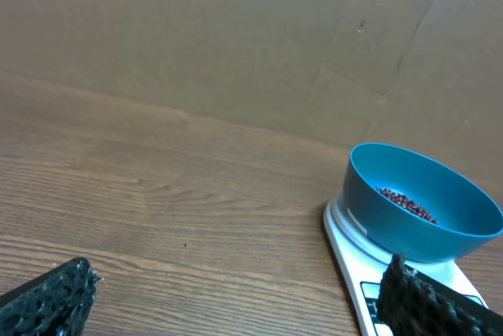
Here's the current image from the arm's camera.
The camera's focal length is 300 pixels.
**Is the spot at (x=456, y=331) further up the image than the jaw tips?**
no

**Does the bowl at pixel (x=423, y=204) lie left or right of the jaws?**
right

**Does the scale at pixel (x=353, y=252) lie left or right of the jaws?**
right

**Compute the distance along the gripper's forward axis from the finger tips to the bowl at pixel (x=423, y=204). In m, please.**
0.273

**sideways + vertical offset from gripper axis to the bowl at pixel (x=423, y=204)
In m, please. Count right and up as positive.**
[0.245, -0.150]

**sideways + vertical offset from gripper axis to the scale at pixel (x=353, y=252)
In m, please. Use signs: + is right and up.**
[0.123, -0.156]

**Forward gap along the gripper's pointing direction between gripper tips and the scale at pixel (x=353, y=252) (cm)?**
18.7

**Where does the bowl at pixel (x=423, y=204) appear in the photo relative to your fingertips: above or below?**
above

